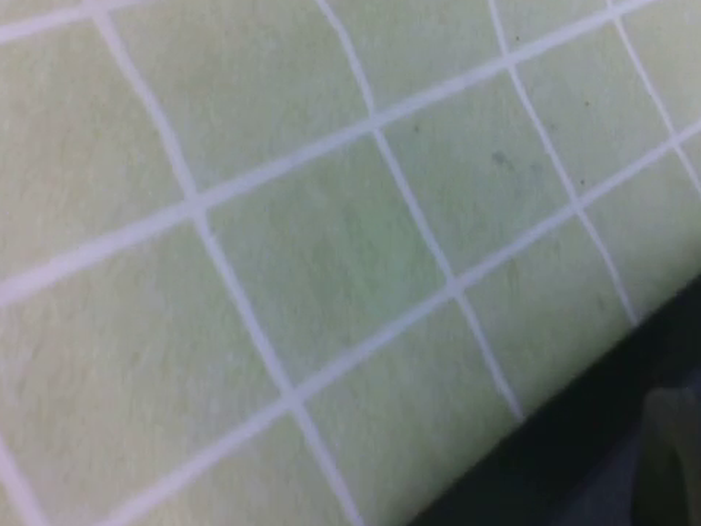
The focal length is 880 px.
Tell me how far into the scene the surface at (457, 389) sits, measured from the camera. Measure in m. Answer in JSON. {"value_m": 0.187}
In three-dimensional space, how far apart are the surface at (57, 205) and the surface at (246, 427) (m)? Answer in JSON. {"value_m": 0.051}
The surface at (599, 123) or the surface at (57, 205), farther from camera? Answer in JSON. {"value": "surface at (599, 123)"}
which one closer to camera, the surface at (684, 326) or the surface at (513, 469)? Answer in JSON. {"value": "surface at (513, 469)"}
